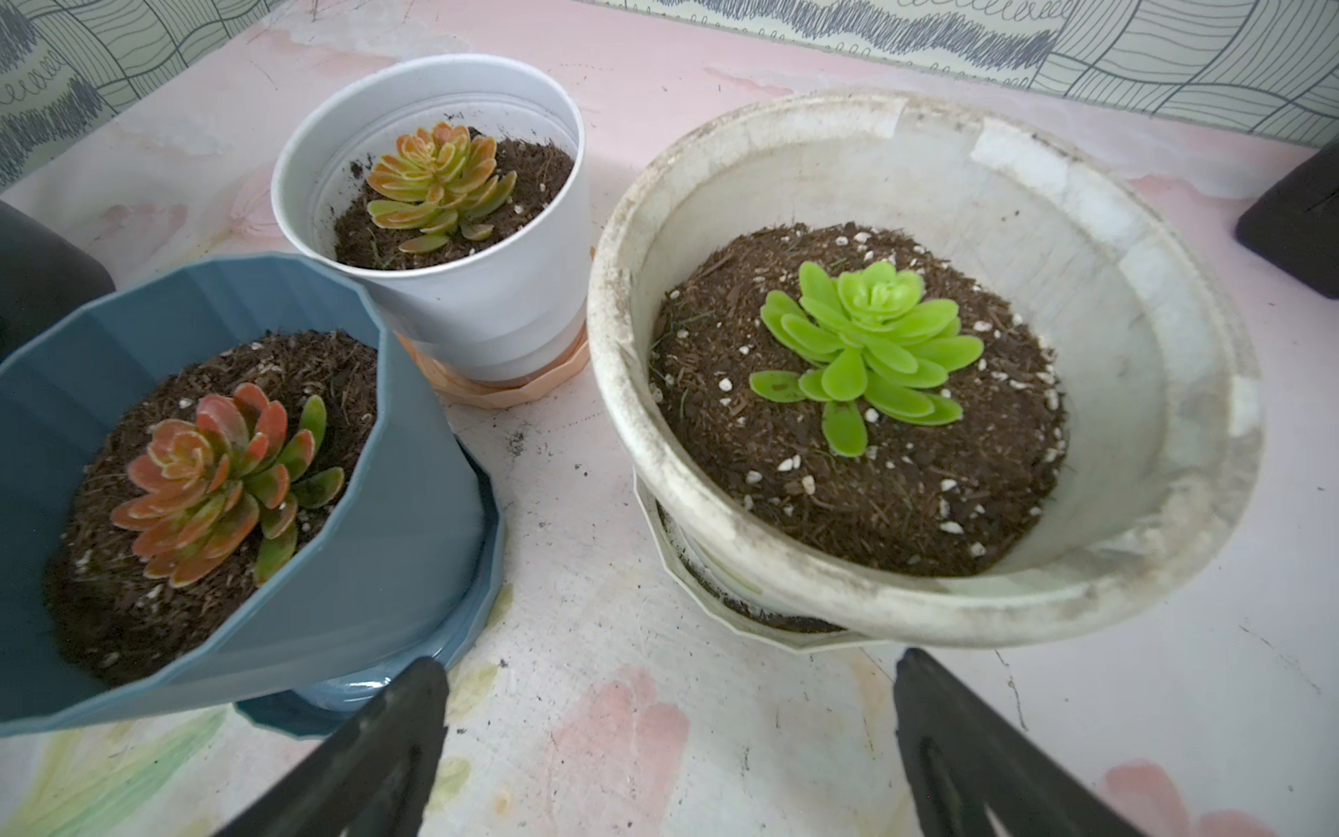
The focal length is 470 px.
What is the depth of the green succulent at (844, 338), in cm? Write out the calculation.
True size ≈ 6.6 cm
Opposite edges: (781, 291), (953, 420)
Apparent size = √((953 − 781)² + (420 − 291)²) = 215 px
Distance = focal length × true size ÷ apparent size = 470 × 6.6 ÷ 215 = 14.4 cm
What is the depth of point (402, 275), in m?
0.17
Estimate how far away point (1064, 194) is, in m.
0.15
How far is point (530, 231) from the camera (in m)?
0.18
